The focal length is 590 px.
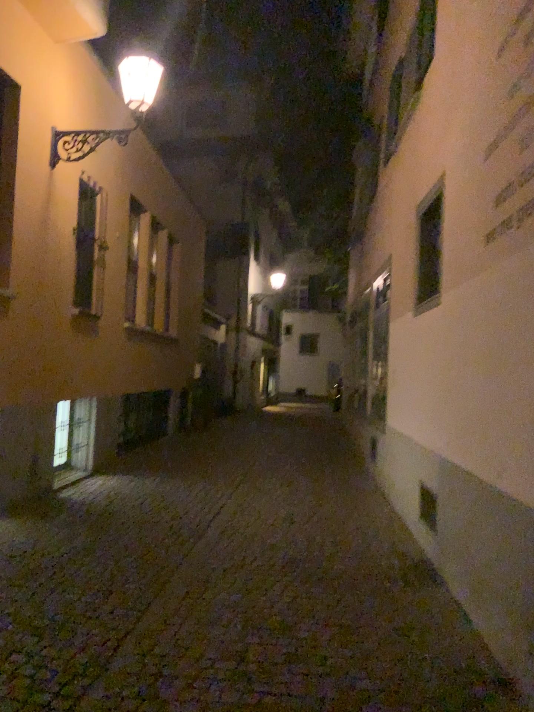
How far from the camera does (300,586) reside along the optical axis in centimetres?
411

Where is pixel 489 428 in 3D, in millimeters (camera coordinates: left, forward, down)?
(-1311, 3477, 470)

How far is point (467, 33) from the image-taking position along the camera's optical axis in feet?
14.5

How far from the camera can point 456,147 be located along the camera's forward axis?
4574 mm

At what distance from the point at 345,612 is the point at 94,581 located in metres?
1.71

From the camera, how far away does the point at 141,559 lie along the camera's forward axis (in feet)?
15.0

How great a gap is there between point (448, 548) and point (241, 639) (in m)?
1.70

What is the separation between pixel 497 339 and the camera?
3.42 m

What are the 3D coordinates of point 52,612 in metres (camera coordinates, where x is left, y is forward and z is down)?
(1.29, 3.58, 1.59)

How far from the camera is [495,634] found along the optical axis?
10.0 ft

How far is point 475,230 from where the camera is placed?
391 cm

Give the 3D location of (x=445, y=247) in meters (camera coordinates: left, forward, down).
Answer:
(-1.44, 4.76, -0.81)

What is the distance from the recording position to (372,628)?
3486 millimetres

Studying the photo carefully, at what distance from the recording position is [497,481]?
3.27 m
